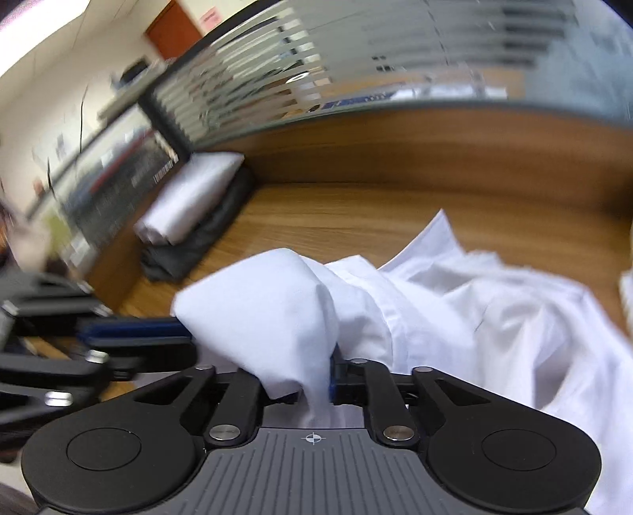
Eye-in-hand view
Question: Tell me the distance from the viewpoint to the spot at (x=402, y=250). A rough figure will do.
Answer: 389 millimeters

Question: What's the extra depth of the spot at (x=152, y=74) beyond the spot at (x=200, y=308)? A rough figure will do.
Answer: 336 millimeters

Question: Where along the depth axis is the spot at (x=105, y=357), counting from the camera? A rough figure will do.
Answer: 112 millimeters

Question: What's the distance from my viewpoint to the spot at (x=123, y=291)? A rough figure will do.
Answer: 643 millimeters

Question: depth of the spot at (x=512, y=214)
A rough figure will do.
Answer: 338 millimeters

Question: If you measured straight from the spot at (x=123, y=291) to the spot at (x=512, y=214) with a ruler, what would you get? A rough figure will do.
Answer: 831 millimeters

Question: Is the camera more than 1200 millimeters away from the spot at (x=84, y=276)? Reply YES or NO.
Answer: NO

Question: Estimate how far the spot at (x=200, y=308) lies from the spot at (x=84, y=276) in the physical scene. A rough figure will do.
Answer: 665 millimeters

